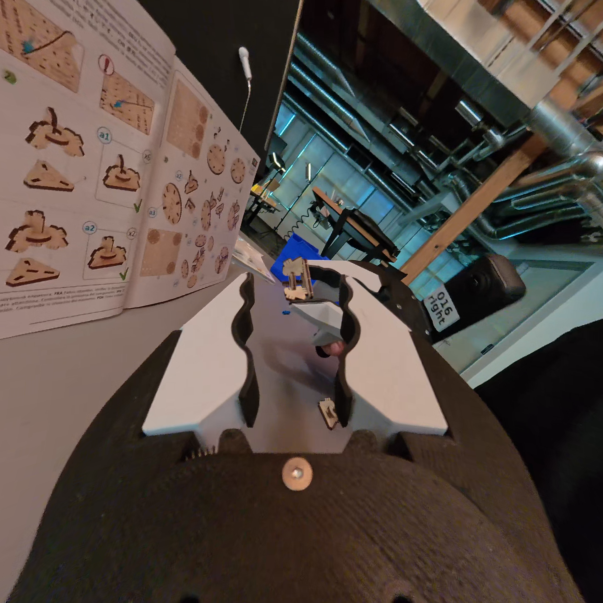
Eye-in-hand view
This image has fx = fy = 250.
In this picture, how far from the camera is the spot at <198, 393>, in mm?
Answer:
70 millimeters.
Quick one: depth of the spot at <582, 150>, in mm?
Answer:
2039 millimeters.
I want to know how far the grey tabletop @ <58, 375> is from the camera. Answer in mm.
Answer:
127 millimeters.
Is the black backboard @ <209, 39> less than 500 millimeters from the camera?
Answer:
Yes.
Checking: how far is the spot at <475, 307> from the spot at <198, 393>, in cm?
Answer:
22.7 centimeters.
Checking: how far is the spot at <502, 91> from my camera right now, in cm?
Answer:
202.3 centimeters.
